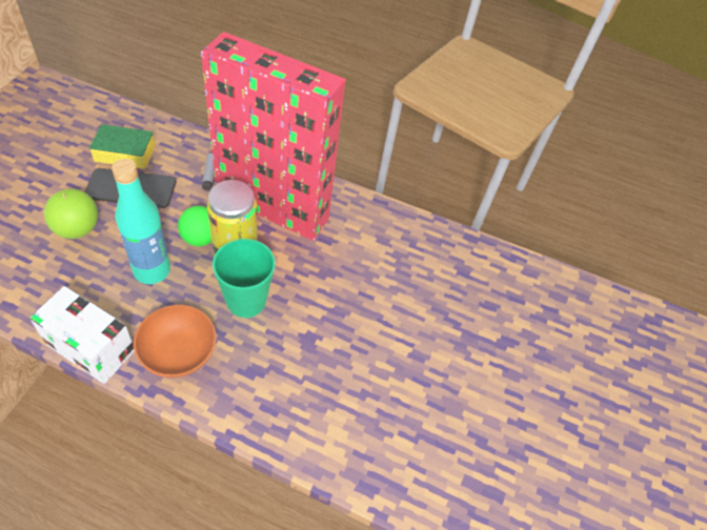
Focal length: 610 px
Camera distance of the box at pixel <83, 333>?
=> 31.4 inches
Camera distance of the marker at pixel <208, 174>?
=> 42.2 inches
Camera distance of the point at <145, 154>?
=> 42.2 inches
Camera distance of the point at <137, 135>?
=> 42.7 inches
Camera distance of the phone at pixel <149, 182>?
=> 41.7 inches
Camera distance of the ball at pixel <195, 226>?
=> 37.3 inches
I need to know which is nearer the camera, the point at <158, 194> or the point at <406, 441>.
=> The point at <406, 441>
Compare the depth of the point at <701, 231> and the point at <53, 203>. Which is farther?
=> The point at <701, 231>
